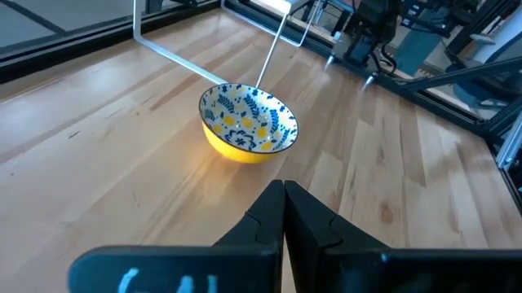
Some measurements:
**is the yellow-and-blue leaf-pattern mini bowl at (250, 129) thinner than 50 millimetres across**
no

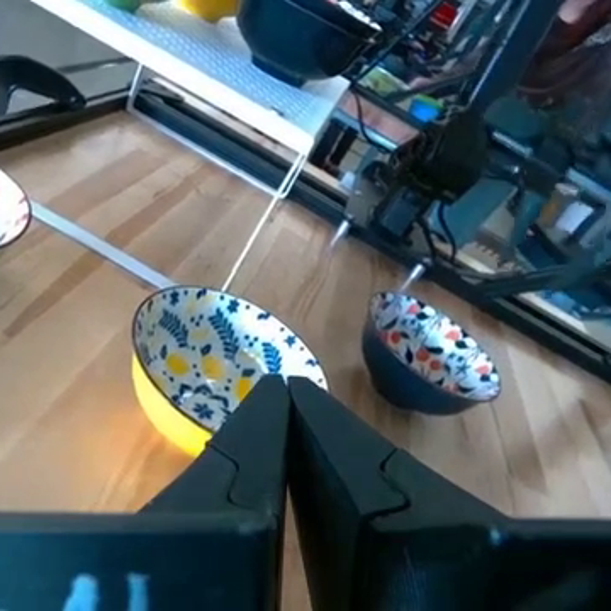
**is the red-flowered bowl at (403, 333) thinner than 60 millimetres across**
no

